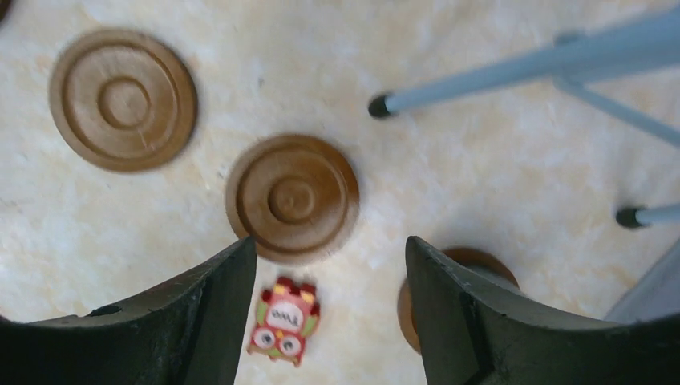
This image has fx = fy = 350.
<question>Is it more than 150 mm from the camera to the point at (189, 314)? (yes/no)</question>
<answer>no</answer>
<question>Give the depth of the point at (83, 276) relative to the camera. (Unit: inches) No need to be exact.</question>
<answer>12 in</answer>
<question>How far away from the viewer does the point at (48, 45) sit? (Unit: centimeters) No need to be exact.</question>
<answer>27 cm</answer>
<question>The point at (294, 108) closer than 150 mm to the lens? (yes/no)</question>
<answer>no</answer>
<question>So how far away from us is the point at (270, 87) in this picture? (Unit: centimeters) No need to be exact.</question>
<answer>28 cm</answer>
